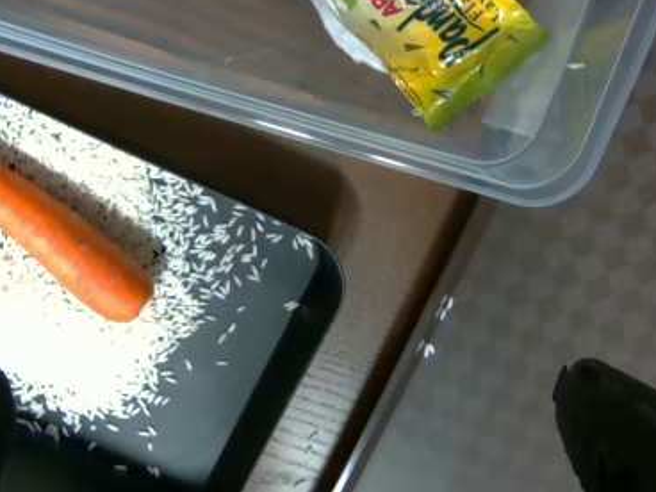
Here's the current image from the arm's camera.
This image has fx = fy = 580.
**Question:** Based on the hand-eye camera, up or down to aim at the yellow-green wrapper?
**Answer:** Up

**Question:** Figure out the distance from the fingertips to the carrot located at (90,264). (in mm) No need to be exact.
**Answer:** 188 mm

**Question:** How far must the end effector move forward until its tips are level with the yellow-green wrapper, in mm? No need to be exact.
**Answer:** 169 mm

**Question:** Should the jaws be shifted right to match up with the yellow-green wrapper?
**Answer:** Yes

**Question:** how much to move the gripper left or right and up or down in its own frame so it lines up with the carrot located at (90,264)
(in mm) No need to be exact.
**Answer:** Left: 88 mm, then down: 74 mm

